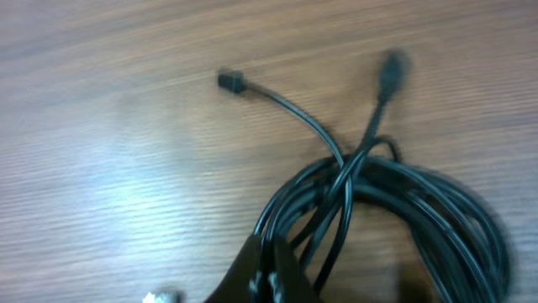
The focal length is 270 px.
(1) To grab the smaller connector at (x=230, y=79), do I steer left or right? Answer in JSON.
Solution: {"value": "left"}
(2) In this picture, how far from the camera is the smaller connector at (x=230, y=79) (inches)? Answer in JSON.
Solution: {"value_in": 5.9}
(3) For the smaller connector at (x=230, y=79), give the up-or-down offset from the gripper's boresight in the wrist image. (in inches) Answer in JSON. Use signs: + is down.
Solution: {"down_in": -1.7}
